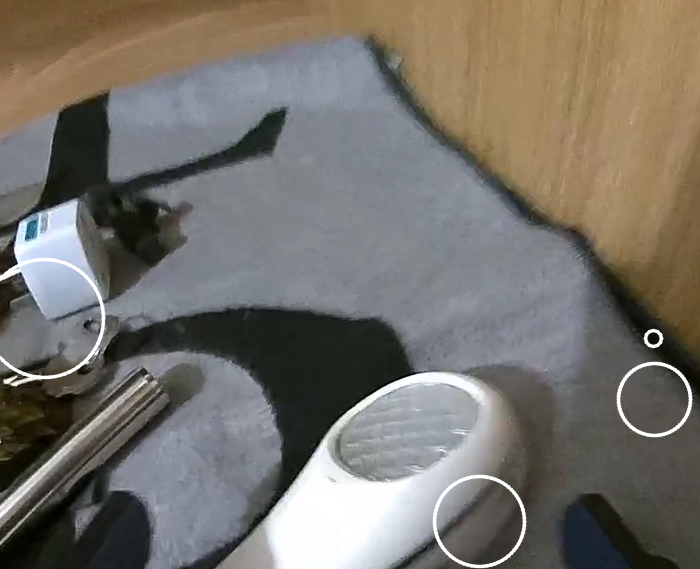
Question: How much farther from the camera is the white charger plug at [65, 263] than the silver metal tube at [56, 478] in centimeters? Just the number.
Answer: 4.8

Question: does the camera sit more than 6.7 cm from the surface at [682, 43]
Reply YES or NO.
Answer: YES

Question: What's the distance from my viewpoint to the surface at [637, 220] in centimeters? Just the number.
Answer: 16.0

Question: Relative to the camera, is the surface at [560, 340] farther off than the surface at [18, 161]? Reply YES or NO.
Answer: NO

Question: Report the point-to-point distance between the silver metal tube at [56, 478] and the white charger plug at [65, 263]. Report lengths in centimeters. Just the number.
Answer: 8.3

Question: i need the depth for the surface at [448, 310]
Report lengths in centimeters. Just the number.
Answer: 18.7

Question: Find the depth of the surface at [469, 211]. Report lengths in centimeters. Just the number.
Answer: 22.1

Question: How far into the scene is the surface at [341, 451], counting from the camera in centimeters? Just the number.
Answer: 12.3

